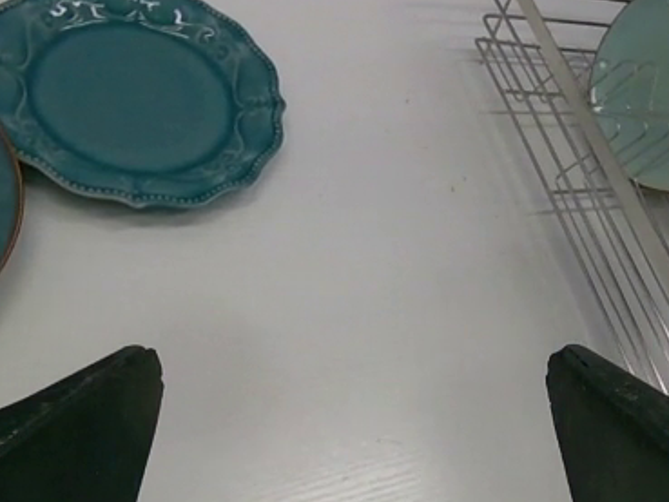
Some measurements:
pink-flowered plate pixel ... not in frame
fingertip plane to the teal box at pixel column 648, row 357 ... teal box not found
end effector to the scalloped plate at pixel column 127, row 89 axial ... 327mm
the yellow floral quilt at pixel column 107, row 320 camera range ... no yellow floral quilt in view
